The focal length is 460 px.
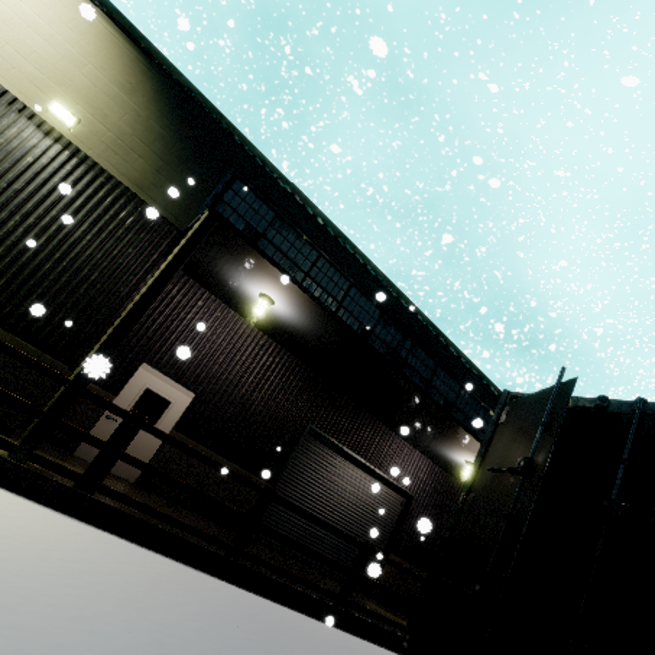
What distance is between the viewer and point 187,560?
26.1ft

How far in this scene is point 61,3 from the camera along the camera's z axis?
31.5ft

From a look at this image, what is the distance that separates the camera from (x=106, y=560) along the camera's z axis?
524cm

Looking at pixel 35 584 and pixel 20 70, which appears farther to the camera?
pixel 20 70

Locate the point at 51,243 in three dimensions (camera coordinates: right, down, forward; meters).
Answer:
(-4.99, -1.50, 9.18)

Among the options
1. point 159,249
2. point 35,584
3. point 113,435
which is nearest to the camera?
point 35,584

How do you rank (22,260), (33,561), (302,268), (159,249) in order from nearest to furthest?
(33,561) → (22,260) → (159,249) → (302,268)

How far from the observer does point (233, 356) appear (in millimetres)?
12786

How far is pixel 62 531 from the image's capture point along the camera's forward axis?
5460 mm

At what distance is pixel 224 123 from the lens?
1090 cm

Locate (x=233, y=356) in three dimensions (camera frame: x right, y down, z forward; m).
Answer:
(-2.45, 0.83, 12.79)

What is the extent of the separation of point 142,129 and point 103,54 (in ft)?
4.83

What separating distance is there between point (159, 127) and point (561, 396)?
31.8 feet

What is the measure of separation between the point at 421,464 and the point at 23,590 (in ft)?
45.4

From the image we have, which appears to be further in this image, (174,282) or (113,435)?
(174,282)

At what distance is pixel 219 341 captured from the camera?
41.4 feet

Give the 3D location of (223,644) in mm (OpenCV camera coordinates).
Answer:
(-986, 3085, 4467)

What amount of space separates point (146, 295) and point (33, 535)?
410 centimetres

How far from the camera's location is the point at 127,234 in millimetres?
9838

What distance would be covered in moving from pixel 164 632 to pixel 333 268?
9494 mm

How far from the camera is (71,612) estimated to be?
140 inches

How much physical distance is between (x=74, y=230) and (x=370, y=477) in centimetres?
1084

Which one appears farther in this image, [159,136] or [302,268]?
[302,268]
